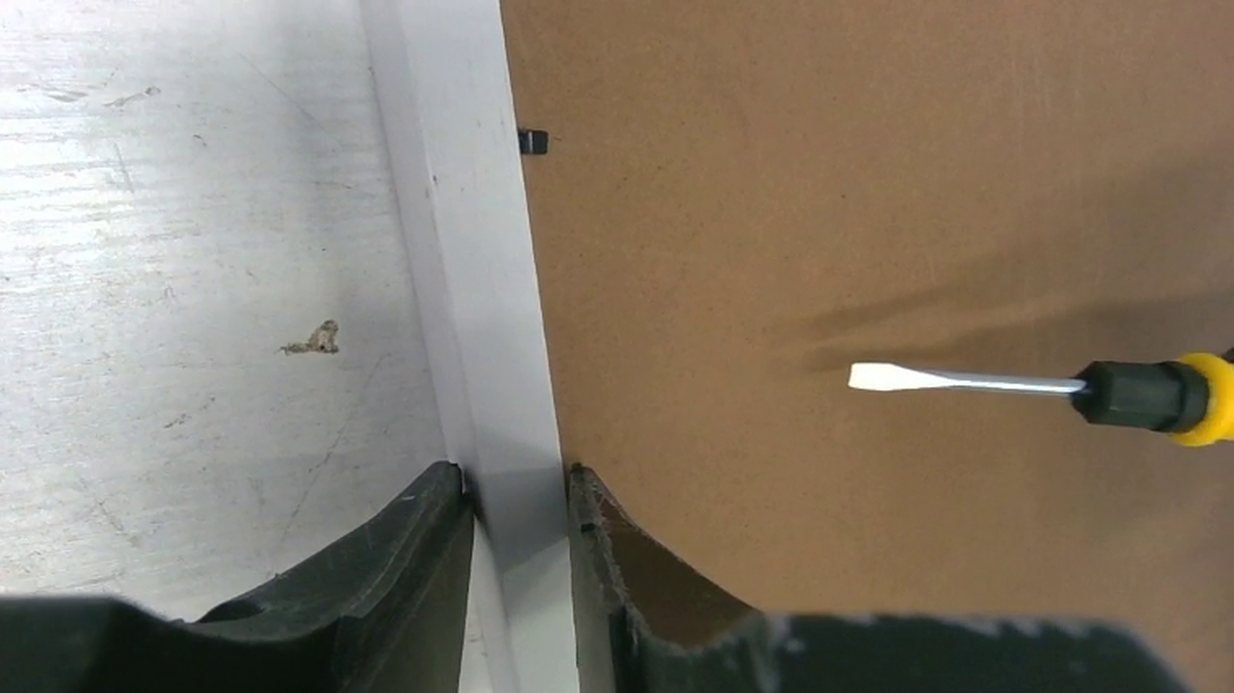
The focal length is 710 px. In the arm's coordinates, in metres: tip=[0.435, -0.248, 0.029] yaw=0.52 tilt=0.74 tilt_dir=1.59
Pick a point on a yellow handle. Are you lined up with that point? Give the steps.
Yellow handle: pixel (1212, 430)
Going straight down, the gripper lands at: (515, 479)
Error right in the image ≈ 0.124 m
Error up in the image ≈ 0.013 m
Image right, in the arm's axes = (cos(yaw), sin(yaw)) = (cos(0.52), sin(0.52)) = (0.868, 0.497)
Image up, in the arm's axes = (-sin(yaw), cos(yaw)) = (-0.497, 0.868)
Move = error right × image right + error up × image up = 0.124 × (0.868, 0.497) + 0.013 × (-0.497, 0.868) = (0.101, 0.073) m
Target = tip + move = (0.435, -0.248) + (0.101, 0.073) = (0.536, -0.175) m
Distance to move = √(0.101² + 0.073²) = 0.125 m
Lined up (within 0.02 m)? 0.125 ≥ 0.02, so no
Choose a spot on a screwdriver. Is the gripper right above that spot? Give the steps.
Screwdriver: pixel (1169, 397)
Going straight down, the gripper lands at: (515, 479)
Error right in the image ≈ 0.118 m
Error up in the image ≈ 0.019 m
Image right, in the arm's axes = (cos(yaw), sin(yaw)) = (cos(0.52), sin(0.52)) = (0.868, 0.497)
Image up, in the arm's axes = (-sin(yaw), cos(yaw)) = (-0.497, 0.868)
Move = error right × image right + error up × image up = 0.118 × (0.868, 0.497) + 0.019 × (-0.497, 0.868) = (0.093, 0.075) m
Target = tip + move = (0.435, -0.248) + (0.093, 0.075) = (0.528, -0.173) m
Distance to move = √(0.093² + 0.075²) = 0.119 m
Lined up (within 0.02 m)? 0.119 ≥ 0.02, so no
